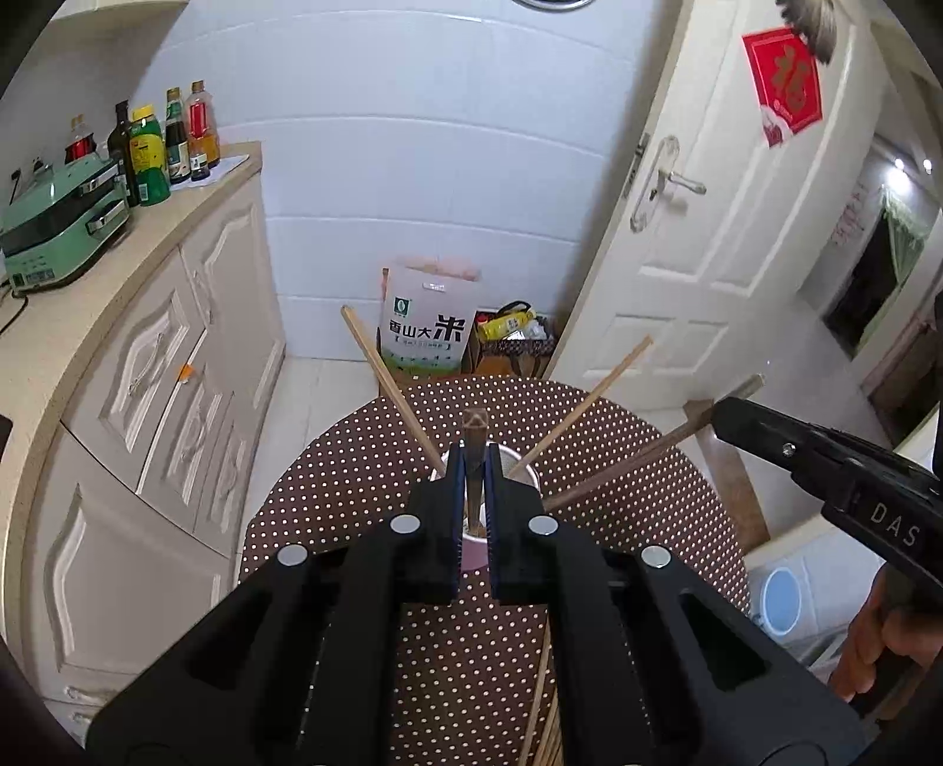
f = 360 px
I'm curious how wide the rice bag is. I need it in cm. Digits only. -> 24.5
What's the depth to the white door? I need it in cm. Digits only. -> 73.6
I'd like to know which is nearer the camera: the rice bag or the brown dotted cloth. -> brown dotted cloth
